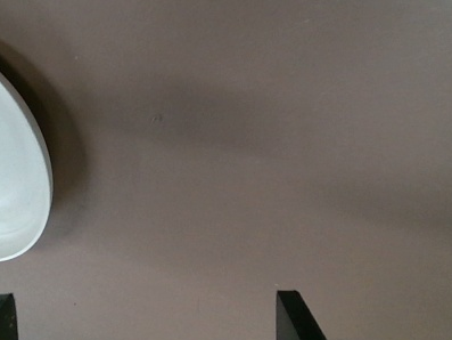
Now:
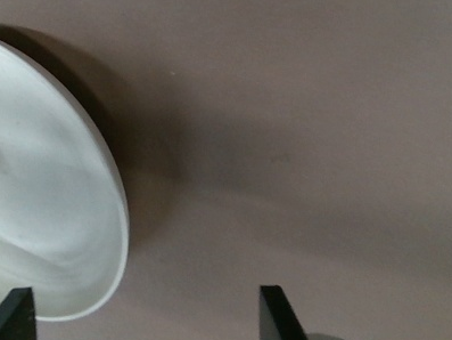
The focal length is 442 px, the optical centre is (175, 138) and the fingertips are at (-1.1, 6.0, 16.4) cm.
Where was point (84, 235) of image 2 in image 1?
[23, 192]
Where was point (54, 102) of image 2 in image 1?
out of view
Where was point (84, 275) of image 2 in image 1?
[23, 223]
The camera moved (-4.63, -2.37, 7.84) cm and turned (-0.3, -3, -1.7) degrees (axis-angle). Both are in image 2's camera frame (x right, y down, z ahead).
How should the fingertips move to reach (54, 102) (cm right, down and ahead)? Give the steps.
Match in image 1: out of view, so can't triangulate
Estimated depth ≈ 23.3 cm
Right of the camera = (x − centre x) × depth / focal length = (54 − 175) × 23.3 / 442 = -6.4 cm
Down from the camera = (y − centre y) × depth / focal length = (102 − 138) × 23.3 / 442 = -1.9 cm
From the fingertips = (right, down, depth) − fingertips = (-6.4, -1.9, 23.3) − (-1.1, 6.0, 16.4) = (-5.3, -7.9, 6.9) cm
If I closed now, would that point be between the fingertips? no
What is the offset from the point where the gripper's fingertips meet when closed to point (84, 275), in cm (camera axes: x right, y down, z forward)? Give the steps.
Match in image 1: (23, 223)
Lens distortion: small
With the camera's turn undone = (23, 223) rotated by (0.3, 3, 1.7) degrees = (46, 215)
Parallax in y = 215 − 275 = -60 px
Pixels from centre = 215 − 138 = 77 px
Depth = (focal length × move down − pixels from centre × move ahead) / parallax = (442 × (-2.37) − 77 × 7.84) / (-60) = (-1047.54 − 603.68) / (-60) = -1651.22 / (-60) = 27.5 cm
Right of the camera = (x − centre x) × depth / focal length = (84 − 175) × 27.5 / 442 = -5.7 cm
Down from the camera = (y − centre y) × depth / focal length = (275 − 138) × 27.5 / 442 = 8.5 cm
From the fingertips = (right, down, depth) − fingertips = (-5.7, 8.5, 27.5) − (-1.1, 6.0, 16.4) = (-4.6, 2.5, 11.1) cm
If I closed now, would that point be between the fingertips? no
